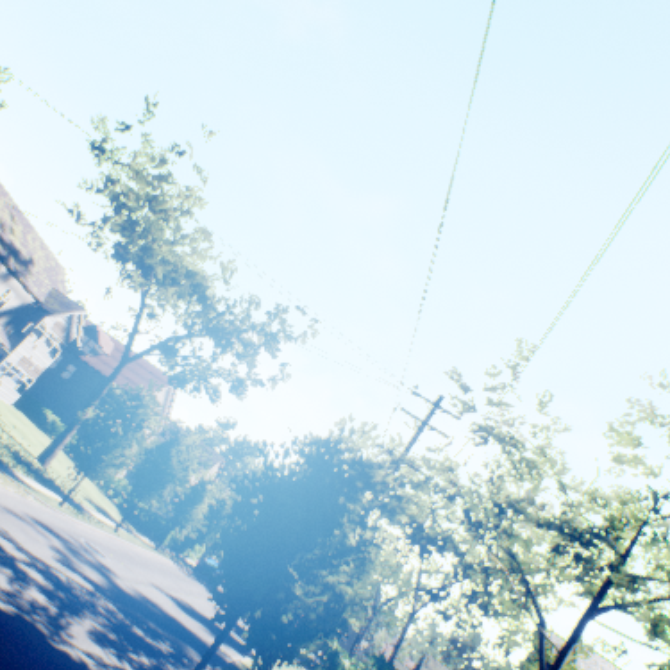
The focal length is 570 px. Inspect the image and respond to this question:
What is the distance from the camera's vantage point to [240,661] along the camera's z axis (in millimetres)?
19814

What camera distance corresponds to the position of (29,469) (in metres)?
25.9

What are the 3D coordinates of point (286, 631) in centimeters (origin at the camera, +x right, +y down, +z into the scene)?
(-95, 567, 1051)

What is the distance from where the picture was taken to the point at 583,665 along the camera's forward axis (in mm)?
29172

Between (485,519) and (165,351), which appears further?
(165,351)

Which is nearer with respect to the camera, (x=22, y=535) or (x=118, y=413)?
(x=22, y=535)

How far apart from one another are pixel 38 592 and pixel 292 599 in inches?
207

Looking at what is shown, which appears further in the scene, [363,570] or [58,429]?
[58,429]

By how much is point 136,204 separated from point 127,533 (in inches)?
776

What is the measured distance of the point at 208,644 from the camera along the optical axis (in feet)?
62.9

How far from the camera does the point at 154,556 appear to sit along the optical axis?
108 feet

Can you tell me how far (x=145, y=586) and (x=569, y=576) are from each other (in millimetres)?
15896

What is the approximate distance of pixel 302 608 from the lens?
1040 cm

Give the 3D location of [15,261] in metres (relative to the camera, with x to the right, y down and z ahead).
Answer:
(-21.51, -4.82, 36.57)

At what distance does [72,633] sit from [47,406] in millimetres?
45285

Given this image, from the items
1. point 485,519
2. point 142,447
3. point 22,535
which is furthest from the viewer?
point 142,447

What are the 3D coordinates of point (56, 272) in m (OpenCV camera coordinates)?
(-22.83, -4.98, 44.78)

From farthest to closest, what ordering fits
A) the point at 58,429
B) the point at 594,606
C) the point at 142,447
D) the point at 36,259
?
1. the point at 58,429
2. the point at 36,259
3. the point at 142,447
4. the point at 594,606

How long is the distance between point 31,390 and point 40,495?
3336cm

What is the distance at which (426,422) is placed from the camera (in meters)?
21.7

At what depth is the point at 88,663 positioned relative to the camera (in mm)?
9207

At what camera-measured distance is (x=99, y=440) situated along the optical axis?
79.1ft

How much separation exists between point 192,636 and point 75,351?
1601 inches
